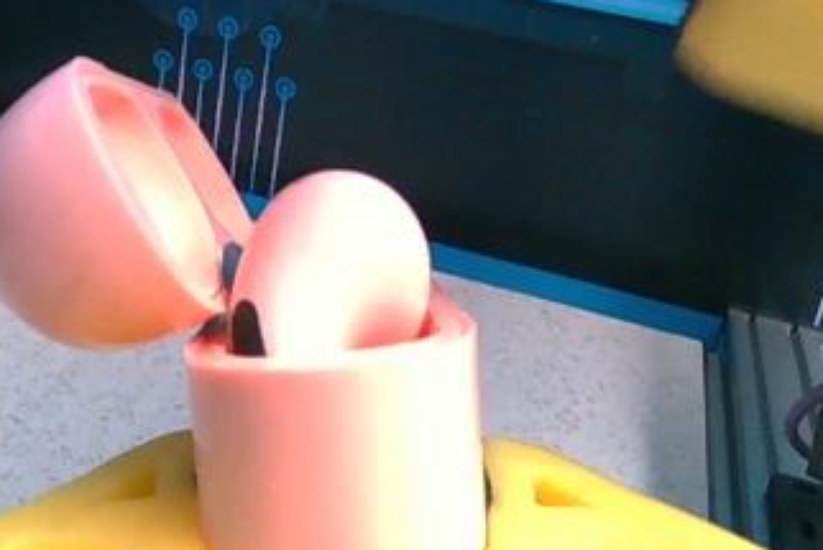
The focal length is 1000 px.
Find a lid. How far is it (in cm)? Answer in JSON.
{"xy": [108, 208], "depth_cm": 6.5}
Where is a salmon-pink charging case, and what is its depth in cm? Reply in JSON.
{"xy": [341, 459], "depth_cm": 6.2}
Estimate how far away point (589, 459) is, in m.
0.533
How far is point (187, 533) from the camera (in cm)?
7.1
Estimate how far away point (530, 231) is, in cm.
76.6
